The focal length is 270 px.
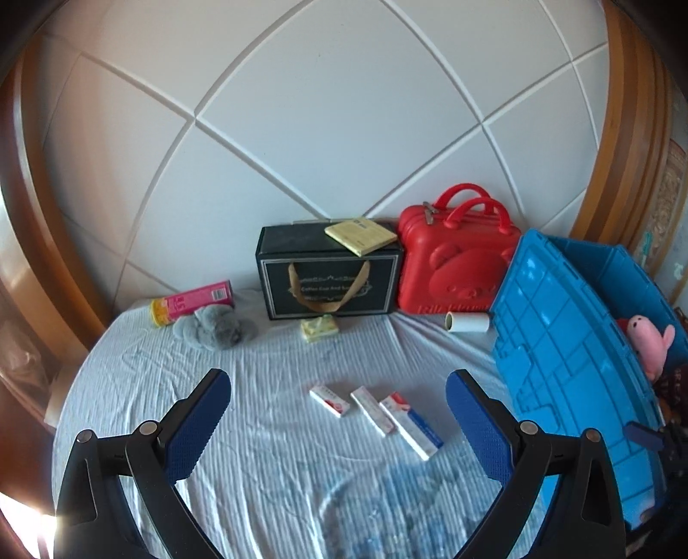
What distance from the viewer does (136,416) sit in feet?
1.28

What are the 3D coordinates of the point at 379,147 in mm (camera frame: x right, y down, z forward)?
(83, -300, 483)

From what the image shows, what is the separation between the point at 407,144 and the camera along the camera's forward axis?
18.92 inches

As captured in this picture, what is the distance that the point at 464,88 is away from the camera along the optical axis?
0.39 metres

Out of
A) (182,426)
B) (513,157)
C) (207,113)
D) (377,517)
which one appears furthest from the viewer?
(513,157)

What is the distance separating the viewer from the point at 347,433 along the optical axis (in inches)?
16.49

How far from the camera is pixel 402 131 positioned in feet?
1.51

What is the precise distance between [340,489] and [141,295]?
0.75 meters

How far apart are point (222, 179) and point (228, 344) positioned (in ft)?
1.15

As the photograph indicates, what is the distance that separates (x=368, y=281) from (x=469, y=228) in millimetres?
235

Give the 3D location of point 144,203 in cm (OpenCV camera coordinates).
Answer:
(-45.5, -21.0, 47.4)

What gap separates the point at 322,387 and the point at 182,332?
332 mm

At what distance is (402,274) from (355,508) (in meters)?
0.45

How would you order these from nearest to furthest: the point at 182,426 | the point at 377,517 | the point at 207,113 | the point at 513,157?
the point at 182,426
the point at 377,517
the point at 207,113
the point at 513,157

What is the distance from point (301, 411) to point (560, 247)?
576 millimetres

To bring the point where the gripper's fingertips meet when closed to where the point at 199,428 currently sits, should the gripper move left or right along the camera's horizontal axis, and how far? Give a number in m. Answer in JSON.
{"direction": "left", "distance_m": 0.052}

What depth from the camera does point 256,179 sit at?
496 millimetres

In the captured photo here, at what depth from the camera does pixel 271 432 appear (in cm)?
41.2

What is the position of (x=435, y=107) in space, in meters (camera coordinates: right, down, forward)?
(0.198, -0.382, 0.423)

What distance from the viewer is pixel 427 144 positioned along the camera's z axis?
1.585ft

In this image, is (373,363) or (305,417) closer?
(305,417)

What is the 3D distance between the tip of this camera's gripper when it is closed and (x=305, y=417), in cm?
36.5

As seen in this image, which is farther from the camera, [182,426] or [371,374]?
[371,374]

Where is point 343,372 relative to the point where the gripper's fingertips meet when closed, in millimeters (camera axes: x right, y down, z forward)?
(9, 122, 379)

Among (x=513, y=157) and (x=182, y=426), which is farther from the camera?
(x=513, y=157)

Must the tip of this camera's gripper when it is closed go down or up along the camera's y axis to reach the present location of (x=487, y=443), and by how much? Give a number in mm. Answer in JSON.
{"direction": "down", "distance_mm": 17}

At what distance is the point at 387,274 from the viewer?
1.760 ft
